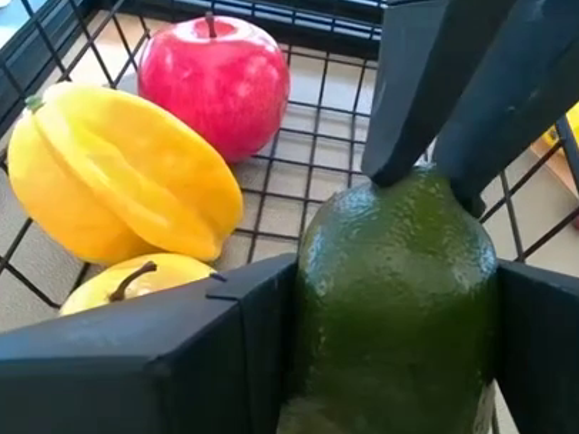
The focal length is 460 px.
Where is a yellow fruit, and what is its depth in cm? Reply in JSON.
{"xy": [120, 172], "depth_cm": 17.8}
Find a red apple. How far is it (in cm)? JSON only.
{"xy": [213, 73], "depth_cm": 22.6}
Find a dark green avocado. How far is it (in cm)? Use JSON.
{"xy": [390, 280], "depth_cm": 8.8}
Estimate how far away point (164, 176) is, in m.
0.190
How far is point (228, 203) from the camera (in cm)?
21.2
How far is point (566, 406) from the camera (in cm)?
7.6
